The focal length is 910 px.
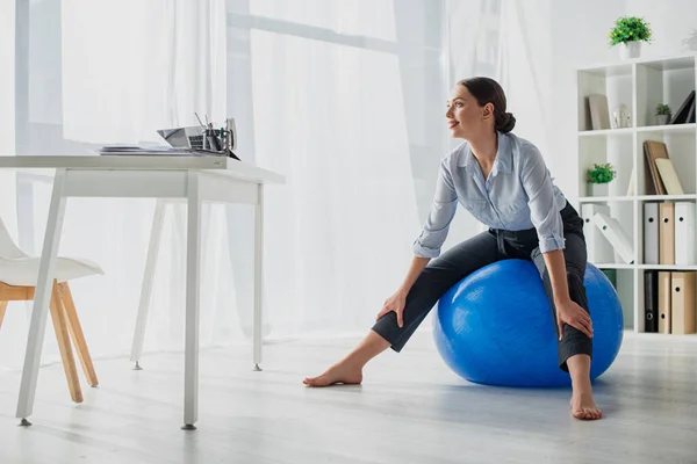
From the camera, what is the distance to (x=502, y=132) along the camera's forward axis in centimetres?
271

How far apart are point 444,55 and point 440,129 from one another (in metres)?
0.43

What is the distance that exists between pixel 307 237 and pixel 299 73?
788 mm

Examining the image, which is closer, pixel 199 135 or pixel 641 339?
pixel 199 135

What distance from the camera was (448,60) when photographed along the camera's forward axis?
513cm

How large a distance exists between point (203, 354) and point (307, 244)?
0.92 meters

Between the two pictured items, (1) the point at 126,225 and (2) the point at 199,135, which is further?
(1) the point at 126,225

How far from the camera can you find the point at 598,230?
468 cm

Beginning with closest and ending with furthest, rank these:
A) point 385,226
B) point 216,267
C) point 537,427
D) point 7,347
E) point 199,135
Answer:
point 537,427 < point 199,135 < point 7,347 < point 216,267 < point 385,226

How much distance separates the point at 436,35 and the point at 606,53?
3.05 ft

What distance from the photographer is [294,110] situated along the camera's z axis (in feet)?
14.3

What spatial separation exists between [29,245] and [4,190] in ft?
0.76

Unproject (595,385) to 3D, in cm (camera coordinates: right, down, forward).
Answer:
(77, 48, 284)

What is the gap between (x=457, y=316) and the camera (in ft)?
9.04

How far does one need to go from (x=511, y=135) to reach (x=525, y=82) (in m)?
2.63

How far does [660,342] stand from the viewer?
404 centimetres

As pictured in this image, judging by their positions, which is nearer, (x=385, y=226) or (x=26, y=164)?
(x=26, y=164)

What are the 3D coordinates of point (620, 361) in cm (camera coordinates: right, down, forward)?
(102, 48, 342)

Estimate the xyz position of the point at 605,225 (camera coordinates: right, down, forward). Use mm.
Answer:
(1291, -32, 4586)

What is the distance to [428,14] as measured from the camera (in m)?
5.06

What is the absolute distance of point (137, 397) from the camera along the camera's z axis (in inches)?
106

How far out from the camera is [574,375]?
240 centimetres

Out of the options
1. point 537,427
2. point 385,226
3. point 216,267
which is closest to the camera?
point 537,427
